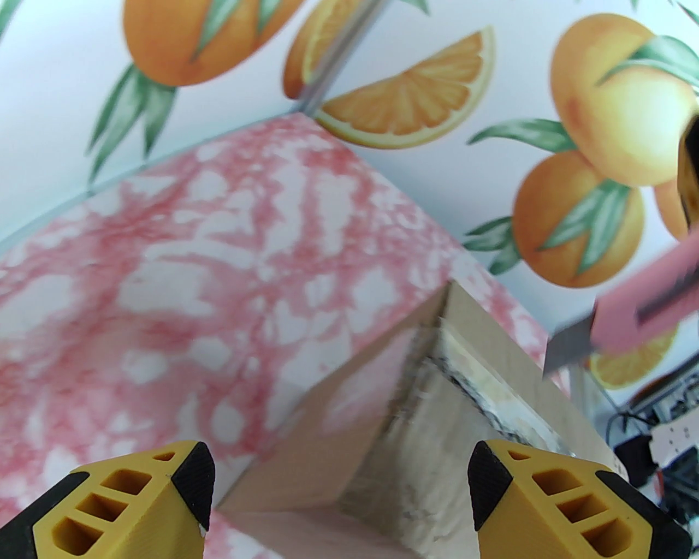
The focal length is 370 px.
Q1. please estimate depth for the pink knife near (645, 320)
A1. 3.1 inches

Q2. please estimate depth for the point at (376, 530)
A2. 3.5 inches

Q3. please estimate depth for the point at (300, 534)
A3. 5.0 inches

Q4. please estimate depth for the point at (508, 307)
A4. 23.0 inches

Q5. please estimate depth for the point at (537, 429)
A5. 5.7 inches

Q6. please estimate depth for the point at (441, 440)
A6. 4.5 inches

